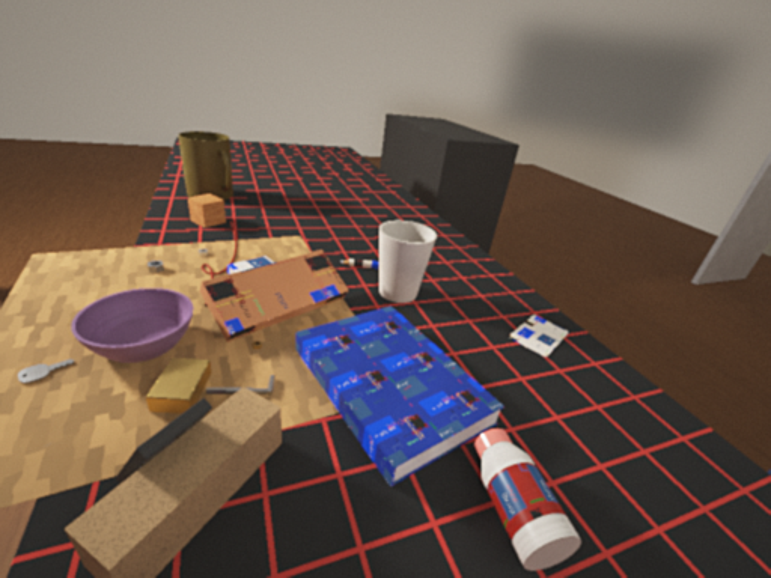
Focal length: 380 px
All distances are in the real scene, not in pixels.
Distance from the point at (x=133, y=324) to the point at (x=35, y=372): 9.4 cm
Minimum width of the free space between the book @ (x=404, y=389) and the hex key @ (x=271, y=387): 3.7 cm
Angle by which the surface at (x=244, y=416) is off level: 0 degrees
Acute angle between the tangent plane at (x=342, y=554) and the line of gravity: 90 degrees
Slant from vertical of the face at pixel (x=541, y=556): 0 degrees
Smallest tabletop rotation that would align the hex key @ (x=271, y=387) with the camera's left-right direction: 7 degrees
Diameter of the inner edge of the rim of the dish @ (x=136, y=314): 10.4 cm
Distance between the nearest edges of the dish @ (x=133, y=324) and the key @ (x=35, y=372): 1.9 cm
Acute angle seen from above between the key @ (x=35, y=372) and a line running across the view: 44 degrees
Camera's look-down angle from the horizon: 30 degrees
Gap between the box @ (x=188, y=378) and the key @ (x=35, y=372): 9.9 cm
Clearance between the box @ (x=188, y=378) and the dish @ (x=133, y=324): 1.8 cm
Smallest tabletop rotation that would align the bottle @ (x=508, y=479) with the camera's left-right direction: 77 degrees
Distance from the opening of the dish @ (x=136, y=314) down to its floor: 2.9 cm
